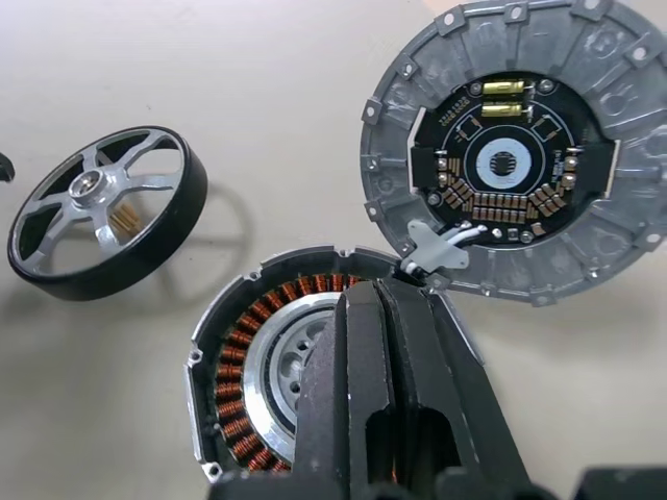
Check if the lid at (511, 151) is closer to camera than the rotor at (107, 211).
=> yes
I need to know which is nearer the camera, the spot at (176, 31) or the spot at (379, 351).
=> the spot at (379, 351)
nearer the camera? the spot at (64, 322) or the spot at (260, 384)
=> the spot at (260, 384)
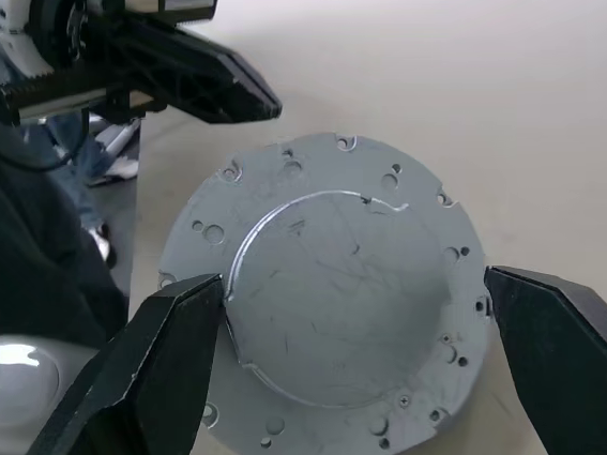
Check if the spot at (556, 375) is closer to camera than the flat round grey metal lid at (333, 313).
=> yes
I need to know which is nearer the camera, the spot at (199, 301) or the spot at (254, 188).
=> the spot at (199, 301)
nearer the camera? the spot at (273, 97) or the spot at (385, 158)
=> the spot at (385, 158)
